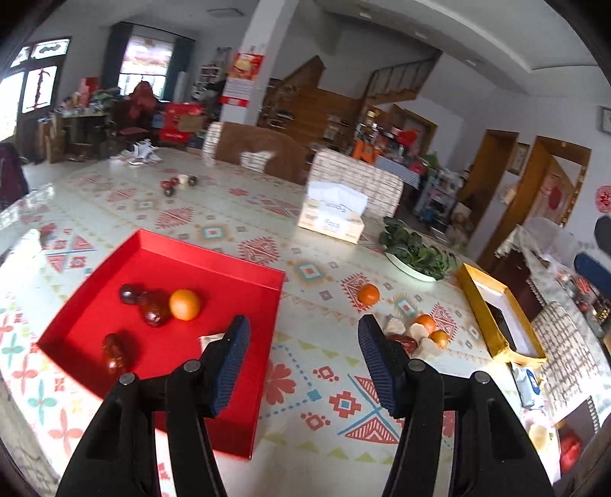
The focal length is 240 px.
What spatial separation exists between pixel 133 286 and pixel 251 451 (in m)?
0.218

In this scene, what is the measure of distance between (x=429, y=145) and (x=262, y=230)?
4946 millimetres

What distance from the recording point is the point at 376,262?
0.482 m

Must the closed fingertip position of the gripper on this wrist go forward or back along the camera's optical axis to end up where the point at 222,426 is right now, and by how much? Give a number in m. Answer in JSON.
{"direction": "forward", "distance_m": 0.027}

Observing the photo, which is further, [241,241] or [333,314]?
[241,241]

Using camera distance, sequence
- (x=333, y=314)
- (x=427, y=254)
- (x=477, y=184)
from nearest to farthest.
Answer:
(x=333, y=314), (x=427, y=254), (x=477, y=184)

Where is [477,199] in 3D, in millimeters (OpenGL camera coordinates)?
(2731, 919, -2907)

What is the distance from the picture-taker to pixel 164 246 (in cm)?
29.7

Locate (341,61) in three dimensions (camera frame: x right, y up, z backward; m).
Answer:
(0.812, 4.291, -3.758)

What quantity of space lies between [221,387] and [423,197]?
4.298m

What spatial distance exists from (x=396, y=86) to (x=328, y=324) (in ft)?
16.976

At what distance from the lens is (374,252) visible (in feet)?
1.707

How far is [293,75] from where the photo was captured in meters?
3.045

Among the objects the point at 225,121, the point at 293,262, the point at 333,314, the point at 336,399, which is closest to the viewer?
the point at 336,399

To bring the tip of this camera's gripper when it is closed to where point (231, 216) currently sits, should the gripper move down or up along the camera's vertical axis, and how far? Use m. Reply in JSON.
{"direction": "up", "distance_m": 0.120}

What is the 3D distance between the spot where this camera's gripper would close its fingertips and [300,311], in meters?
0.184

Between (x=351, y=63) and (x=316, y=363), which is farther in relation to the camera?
(x=351, y=63)

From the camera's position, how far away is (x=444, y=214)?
349.9 centimetres

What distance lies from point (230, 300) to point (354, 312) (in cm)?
17.8

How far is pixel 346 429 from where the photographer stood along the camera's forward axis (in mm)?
189

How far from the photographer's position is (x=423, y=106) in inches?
141.75

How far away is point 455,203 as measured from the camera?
336.4 cm

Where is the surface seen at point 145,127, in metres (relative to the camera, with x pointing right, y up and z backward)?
(-2.395, 1.959, -2.525)

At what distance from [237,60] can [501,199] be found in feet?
11.520

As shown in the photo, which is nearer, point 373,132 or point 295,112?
point 373,132

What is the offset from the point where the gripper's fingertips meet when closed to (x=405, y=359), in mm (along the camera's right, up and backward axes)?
(38, -4, 54)

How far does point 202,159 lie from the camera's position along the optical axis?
0.745 metres
